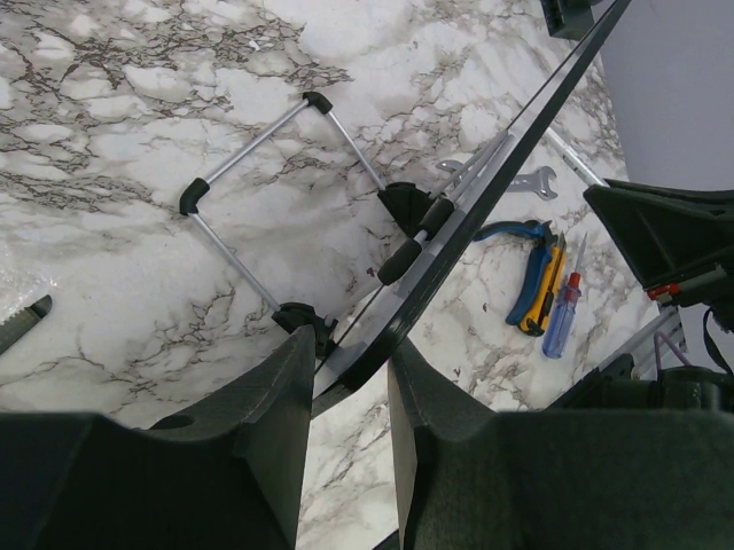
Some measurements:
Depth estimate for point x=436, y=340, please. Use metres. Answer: Roughly 0.416 metres.
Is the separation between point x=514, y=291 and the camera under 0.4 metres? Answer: No.
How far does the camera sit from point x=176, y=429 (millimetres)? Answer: Roughly 68 millimetres.
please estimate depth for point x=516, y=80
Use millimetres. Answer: Roughly 559 millimetres.
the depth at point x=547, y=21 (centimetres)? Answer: Roughly 63.1 centimetres.
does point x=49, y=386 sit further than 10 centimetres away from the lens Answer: Yes.
